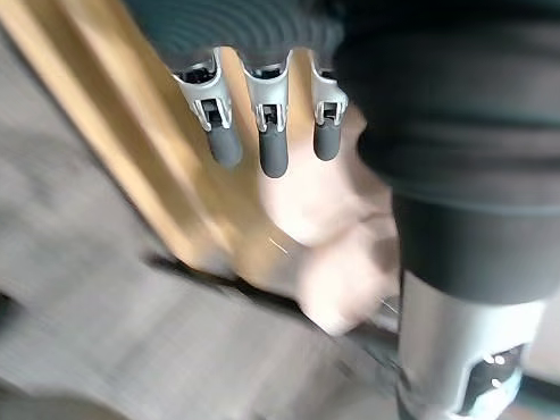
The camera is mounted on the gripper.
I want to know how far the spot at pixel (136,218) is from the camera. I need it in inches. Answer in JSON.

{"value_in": 26.1}

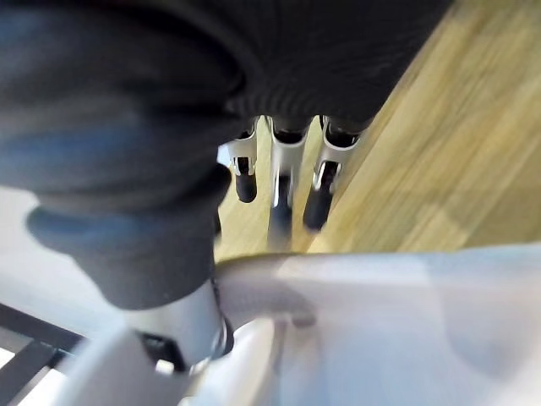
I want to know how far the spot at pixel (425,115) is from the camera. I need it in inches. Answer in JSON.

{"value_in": 5.2}

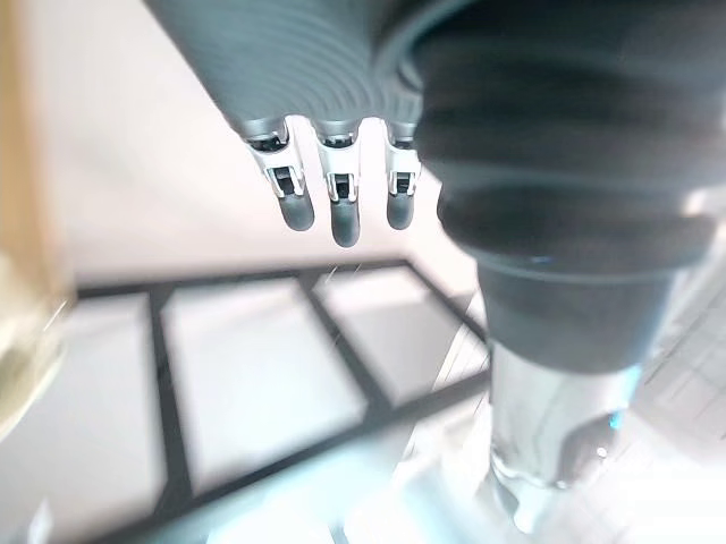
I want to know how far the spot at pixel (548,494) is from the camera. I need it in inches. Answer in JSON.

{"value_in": 3.5}

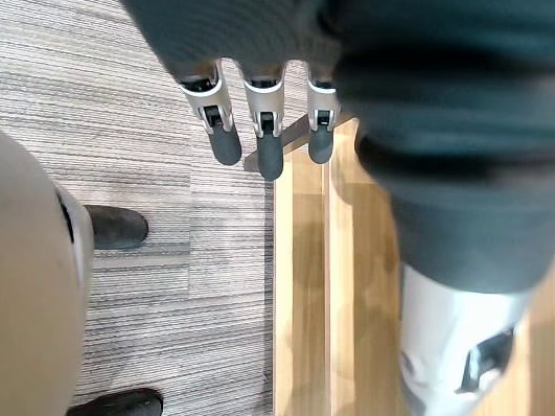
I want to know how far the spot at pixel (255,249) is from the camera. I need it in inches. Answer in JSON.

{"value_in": 22.9}

